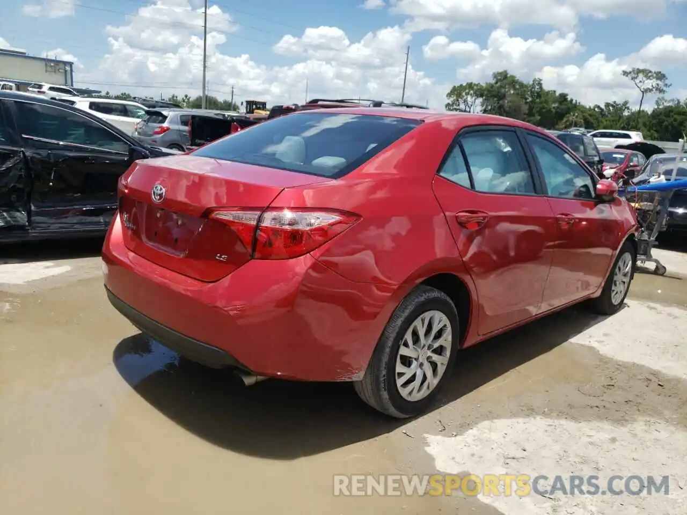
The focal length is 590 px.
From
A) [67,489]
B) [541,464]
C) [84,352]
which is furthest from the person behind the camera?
[84,352]

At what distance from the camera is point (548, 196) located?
3.99m

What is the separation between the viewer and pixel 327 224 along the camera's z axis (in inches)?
101

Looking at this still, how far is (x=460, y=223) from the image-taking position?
3.15 m

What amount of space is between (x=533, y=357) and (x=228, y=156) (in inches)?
101

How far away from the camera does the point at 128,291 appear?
3037 millimetres

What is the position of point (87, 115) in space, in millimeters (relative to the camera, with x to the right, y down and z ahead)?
(-2556, -1424, 5922)

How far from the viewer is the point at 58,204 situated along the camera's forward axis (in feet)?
18.5

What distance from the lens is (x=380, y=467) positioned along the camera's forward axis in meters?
2.76

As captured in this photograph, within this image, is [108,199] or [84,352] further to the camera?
[108,199]

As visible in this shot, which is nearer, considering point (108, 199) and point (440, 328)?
point (440, 328)

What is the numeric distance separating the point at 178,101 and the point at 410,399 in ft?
239

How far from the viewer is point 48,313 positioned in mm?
4301

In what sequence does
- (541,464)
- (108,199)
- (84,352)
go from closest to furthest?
(541,464)
(84,352)
(108,199)

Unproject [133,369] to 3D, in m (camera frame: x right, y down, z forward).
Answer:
(-1.25, 0.67, 3.52)

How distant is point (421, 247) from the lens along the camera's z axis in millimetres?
2904

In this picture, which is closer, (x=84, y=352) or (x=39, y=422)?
(x=39, y=422)

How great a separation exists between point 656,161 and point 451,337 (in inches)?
360

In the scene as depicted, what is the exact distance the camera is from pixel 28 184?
214 inches

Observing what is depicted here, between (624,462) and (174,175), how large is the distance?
2642 millimetres

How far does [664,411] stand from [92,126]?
18.2ft

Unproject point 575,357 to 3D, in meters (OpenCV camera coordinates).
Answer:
(1.69, 0.73, 4.30)

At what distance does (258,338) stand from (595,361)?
9.23 feet
